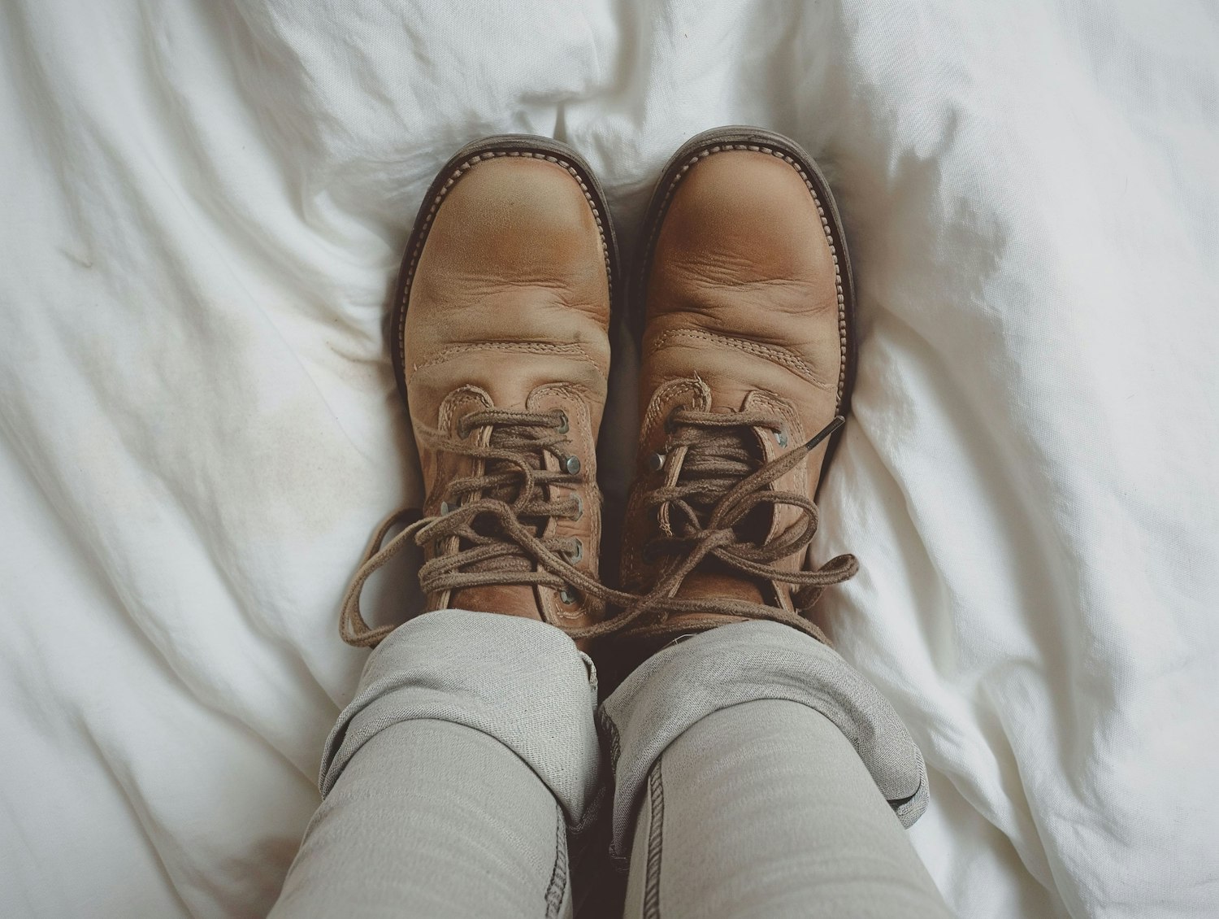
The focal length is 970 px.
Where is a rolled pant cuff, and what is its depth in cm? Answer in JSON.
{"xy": [743, 682], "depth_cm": 39.3}
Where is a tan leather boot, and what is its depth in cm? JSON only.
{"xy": [735, 388], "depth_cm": 50.8}
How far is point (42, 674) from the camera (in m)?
0.481
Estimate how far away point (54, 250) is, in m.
0.462
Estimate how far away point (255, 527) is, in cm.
47.7
